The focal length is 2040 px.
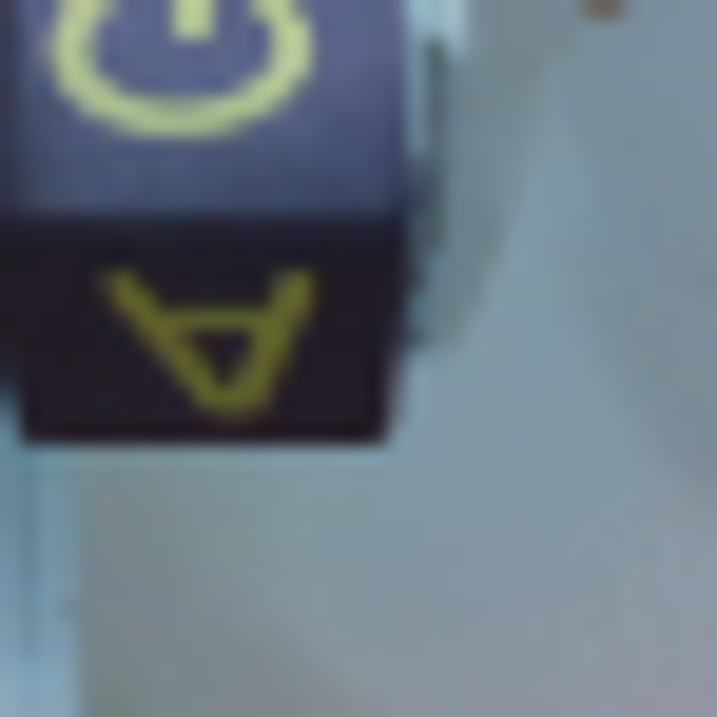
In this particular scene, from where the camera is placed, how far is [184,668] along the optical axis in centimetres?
39.2

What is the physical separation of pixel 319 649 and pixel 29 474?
398 millimetres

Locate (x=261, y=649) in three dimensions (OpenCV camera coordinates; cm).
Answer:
(-1.7, 5.2, 37.0)

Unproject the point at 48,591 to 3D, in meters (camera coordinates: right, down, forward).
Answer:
(-0.110, 0.082, 0.725)

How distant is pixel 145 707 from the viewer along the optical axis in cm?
40.9

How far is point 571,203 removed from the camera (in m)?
0.27

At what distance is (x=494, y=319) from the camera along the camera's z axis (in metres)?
0.29

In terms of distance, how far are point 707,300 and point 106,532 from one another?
163 millimetres

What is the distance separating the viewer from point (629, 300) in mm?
268

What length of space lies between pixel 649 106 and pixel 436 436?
76 mm

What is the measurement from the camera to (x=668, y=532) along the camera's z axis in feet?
0.93

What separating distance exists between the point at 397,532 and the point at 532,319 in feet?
0.19

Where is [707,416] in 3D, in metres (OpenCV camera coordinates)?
(0.045, 0.007, 0.269)

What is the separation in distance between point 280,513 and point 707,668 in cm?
8.3

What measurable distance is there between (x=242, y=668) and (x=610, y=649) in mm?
94

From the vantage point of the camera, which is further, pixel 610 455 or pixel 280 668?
pixel 280 668

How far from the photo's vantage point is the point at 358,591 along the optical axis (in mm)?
341

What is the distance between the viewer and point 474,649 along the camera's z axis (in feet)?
1.07

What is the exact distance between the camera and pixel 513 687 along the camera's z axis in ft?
1.06
